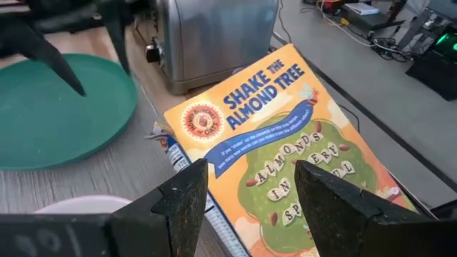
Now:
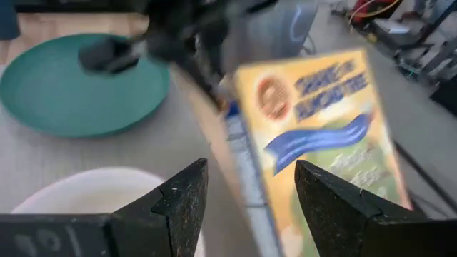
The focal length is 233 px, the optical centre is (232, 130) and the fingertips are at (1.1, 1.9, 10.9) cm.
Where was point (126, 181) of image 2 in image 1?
[100, 206]
